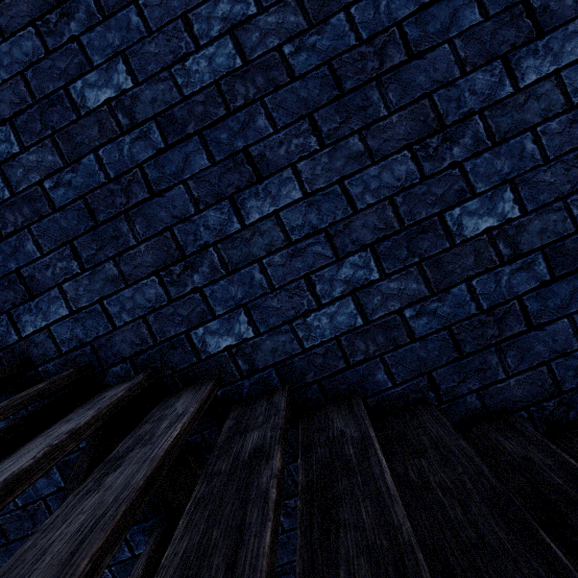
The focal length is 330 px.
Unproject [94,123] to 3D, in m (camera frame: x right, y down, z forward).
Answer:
(-1.07, -0.91, 1.77)

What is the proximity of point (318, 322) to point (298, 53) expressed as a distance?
55.0 inches

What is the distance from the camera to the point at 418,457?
4.73 ft

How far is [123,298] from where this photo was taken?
1.87 metres

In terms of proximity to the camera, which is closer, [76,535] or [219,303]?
[76,535]

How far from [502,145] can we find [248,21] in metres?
1.42

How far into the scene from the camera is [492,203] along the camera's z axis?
68.2 inches

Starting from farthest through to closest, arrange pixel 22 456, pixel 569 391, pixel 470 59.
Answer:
pixel 569 391 → pixel 470 59 → pixel 22 456

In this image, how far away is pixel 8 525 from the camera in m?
2.06

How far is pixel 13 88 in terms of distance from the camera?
1.77 meters

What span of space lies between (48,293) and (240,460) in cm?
150

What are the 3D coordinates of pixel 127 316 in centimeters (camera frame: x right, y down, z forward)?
(-93, 16, 188)

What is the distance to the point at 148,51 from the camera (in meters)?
1.72

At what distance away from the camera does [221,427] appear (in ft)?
6.32

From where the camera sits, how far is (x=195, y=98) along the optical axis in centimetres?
173

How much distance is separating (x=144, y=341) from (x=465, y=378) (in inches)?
70.2

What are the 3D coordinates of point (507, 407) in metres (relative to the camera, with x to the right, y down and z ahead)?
(1.16, 0.63, 1.84)

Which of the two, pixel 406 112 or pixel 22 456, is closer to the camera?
pixel 22 456

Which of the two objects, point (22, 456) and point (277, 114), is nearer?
point (22, 456)

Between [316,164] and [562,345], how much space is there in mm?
1579

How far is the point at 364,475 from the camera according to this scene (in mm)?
1203

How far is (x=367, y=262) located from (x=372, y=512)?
3.70 ft

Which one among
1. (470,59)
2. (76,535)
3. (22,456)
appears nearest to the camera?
(76,535)
